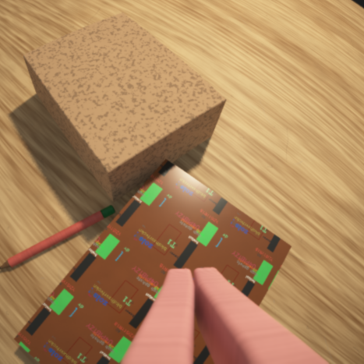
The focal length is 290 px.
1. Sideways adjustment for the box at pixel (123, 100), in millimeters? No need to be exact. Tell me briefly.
Looks like 51 mm left.
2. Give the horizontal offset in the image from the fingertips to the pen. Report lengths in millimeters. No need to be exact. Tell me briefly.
Roughly 113 mm left.
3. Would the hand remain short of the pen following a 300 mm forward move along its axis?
no
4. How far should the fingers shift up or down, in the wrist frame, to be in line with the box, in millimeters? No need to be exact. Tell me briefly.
Around 120 mm up, I think.
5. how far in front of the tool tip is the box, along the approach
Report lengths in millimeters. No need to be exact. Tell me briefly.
The box is 147 mm ahead.
